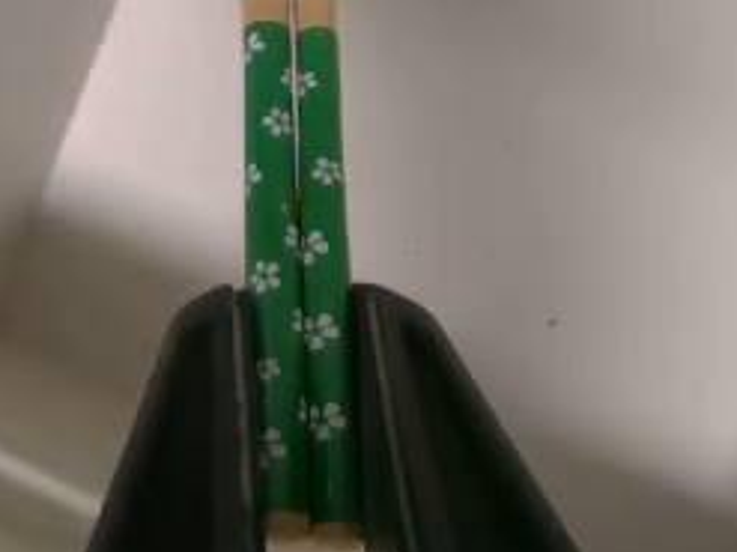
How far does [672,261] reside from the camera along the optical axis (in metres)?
0.390

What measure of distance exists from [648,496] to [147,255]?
0.220 metres

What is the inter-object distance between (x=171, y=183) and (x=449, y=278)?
118 mm

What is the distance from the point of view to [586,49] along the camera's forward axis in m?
0.389

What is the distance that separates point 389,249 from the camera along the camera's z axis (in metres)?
0.394

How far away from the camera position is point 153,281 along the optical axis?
15.48 inches

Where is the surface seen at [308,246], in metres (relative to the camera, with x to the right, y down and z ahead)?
(-0.011, -0.005, 0.163)

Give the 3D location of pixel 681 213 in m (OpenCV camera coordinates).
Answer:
(0.115, -0.023, 0.390)

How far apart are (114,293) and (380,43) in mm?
145

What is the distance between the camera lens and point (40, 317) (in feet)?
1.291

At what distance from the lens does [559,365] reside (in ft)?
1.290

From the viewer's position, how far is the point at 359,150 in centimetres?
39.3

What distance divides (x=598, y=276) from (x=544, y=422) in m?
0.060

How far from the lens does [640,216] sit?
0.390m

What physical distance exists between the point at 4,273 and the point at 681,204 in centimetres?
26.5

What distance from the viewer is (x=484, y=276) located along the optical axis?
0.392 meters

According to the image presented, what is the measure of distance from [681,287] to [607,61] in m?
0.090

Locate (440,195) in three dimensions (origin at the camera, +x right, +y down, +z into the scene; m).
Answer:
(0.026, -0.031, 0.393)
